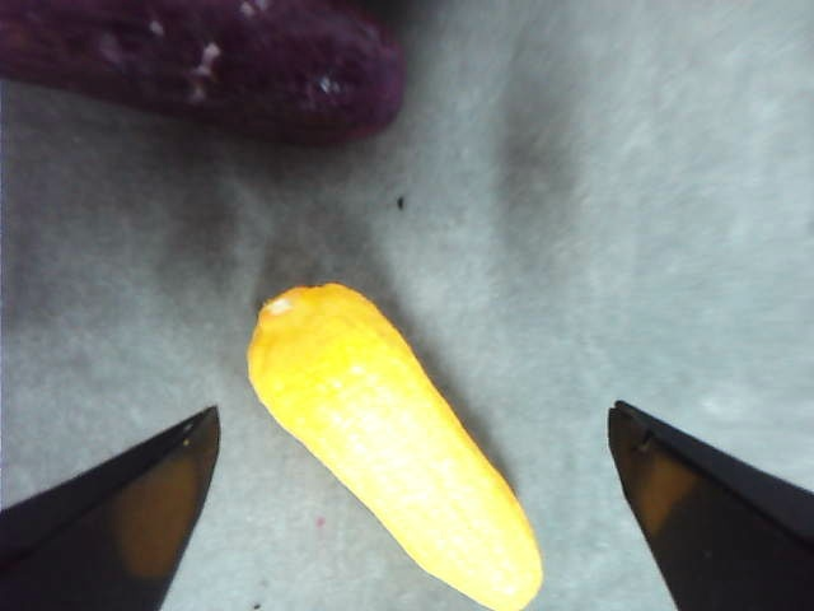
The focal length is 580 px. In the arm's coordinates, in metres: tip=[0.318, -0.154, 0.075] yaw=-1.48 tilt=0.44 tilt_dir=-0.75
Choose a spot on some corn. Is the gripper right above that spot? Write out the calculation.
Corn: pixel (388, 439)
Spot straight below the gripper: (387, 400)
Error right in the image ≈ 0.000 m
Error up in the image ≈ -0.011 m
Image right, in the arm's axes = (cos(yaw), sin(yaw)) = (cos(-1.48), sin(-1.48)) = (0.091, -0.996)
Image up, in the arm's axes = (-sin(yaw), cos(yaw)) = (0.996, 0.091)
Move = error right × image right + error up × image up = 0.000 × (0.091, -0.996) + (-0.011) × (0.996, 0.091) = (-0.011, -0.001) m
Target = tip + move = (0.318, -0.154) + (-0.011, -0.001) = (0.307, -0.155) m
Distance to move = √((-0.011)² + (-0.001)²) = 0.011 m
Lined up (within 0.02 m)? 0.011 < 0.02, so yes
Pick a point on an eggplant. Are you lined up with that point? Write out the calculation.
Eggplant: pixel (202, 63)
Spot straight below the gripper: (387, 400)
Error right in the image ≈ -0.043 m
Error up in the image ≈ 0.085 m
Image right, in the arm's axes = (cos(yaw), sin(yaw)) = (cos(-1.48), sin(-1.48)) = (0.091, -0.996)
Image up, in the arm's axes = (-sin(yaw), cos(yaw)) = (0.996, 0.091)
Move = error right × image right + error up × image up = -0.043 × (0.091, -0.996) + 0.085 × (0.996, 0.091) = (0.081, 0.051) m
Target = tip + move = (0.318, -0.154) + (0.081, 0.051) = (0.399, -0.103) m
Distance to move = √(0.081² + 0.051²) = 0.096 m
Lined up (within 0.02 m)? 0.096 ≥ 0.02, so no
